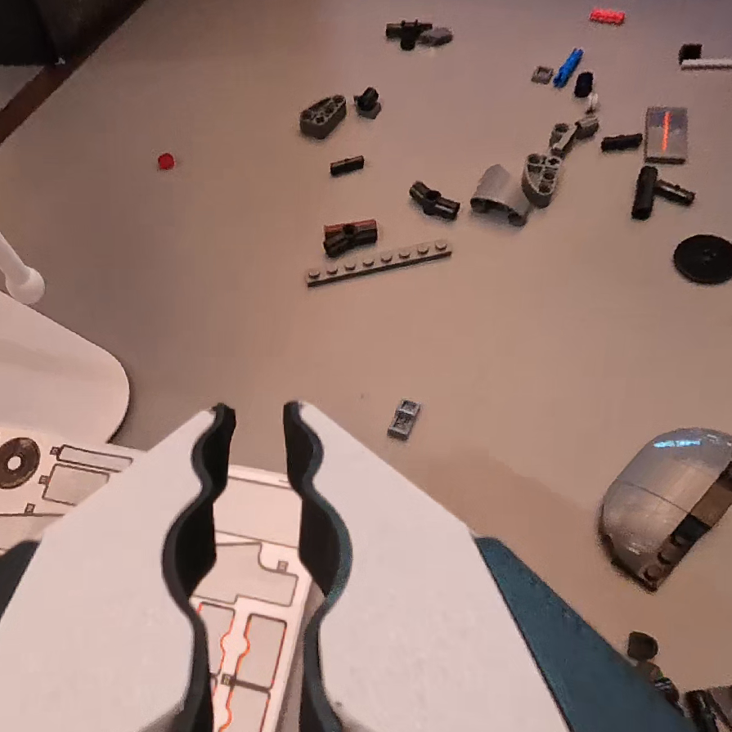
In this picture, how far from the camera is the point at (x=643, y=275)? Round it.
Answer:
31 centimeters
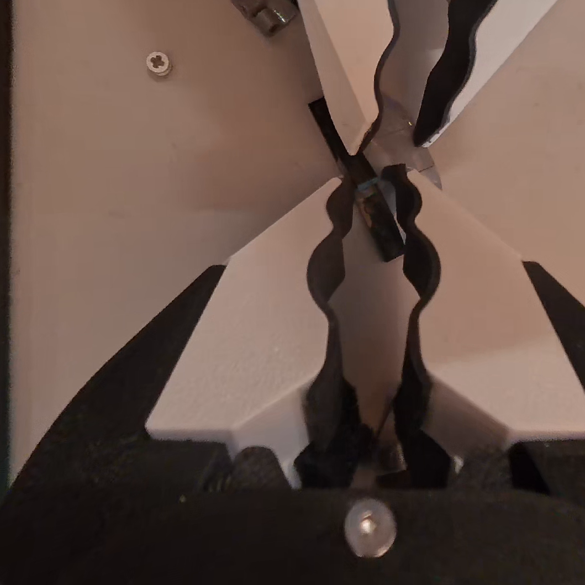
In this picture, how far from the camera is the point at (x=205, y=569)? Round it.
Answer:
5 centimeters
